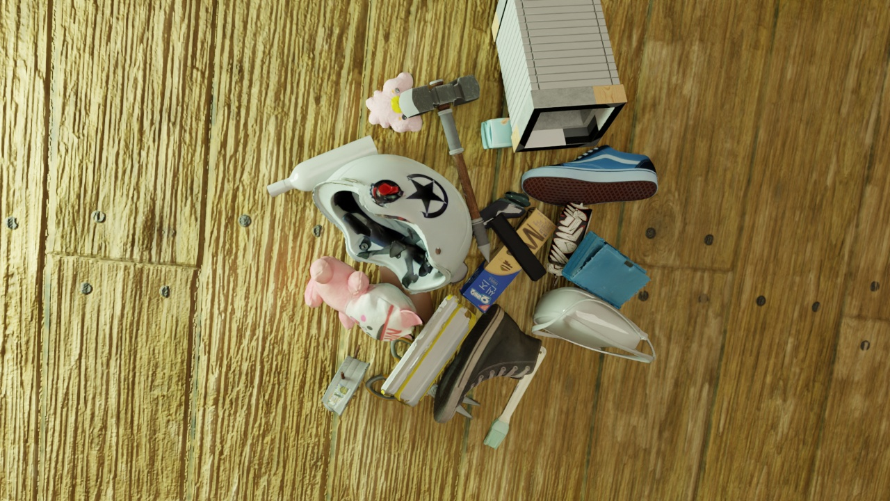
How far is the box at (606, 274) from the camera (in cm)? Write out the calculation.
Edges: (574, 251), (634, 295)
True size ≈ 13.1 cm
Size in the image = √((634 - 574)² + (295 - 251)²) = 74 px
Focal length ≈ 640 px
Distance from the camera = focal length × true size / size in the image = 640 × 13.1 / 74 = 113.3 cm
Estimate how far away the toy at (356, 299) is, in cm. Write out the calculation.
Edges: (309, 271), (422, 324)
True size ≈ 21.5 cm
Size in the image = √((422 - 309)² + (324 - 271)²) = 125 px
Distance from the camera = focal length × true size / size in the image = 640 × 21.5 / 125 = 110.1 cm
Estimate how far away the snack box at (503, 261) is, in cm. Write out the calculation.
Edges: (545, 216), (470, 302)
True size ≈ 20.8 cm
Size in the image = √((545 - 470)² + (302 - 216)²) = 114 px
Distance from the camera = focal length × true size / size in the image = 640 × 20.8 / 114 = 116.8 cm
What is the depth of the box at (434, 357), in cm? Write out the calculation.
Edges: (463, 305), (395, 399)
True size ≈ 20.5 cm
Size in the image = √((463 - 395)² + (399 - 305)²) = 116 px
Distance from the camera = focal length × true size / size in the image = 640 × 20.5 / 116 = 113.1 cm
